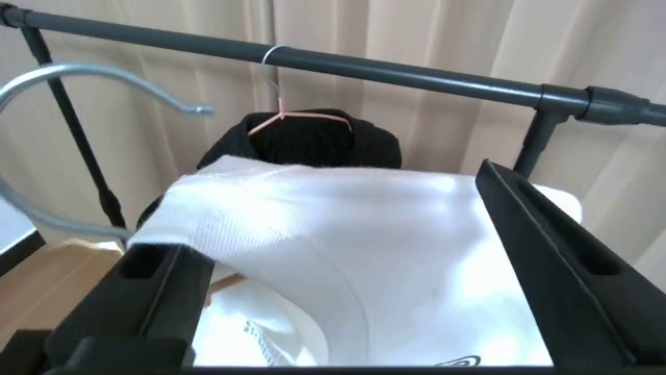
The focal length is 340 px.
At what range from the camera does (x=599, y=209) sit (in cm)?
64.1

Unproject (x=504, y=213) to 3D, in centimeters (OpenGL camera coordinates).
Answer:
(6.3, -0.9, -12.2)

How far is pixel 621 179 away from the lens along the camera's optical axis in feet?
1.935

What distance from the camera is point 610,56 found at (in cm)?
49.3

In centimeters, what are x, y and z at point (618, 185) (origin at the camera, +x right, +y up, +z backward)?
(51.9, 0.5, -59.8)

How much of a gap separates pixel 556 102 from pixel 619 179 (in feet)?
1.339

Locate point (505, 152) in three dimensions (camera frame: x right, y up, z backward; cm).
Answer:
(33.4, 6.9, -64.1)

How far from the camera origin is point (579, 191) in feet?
2.085

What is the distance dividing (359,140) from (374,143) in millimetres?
24

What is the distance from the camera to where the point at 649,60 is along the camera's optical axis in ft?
1.570

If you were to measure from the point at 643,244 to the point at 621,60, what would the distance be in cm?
38.7

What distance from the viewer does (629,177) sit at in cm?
58.3

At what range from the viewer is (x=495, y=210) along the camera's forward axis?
12.7cm

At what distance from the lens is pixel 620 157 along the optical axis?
57.0 centimetres

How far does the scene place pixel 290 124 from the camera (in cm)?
48.2
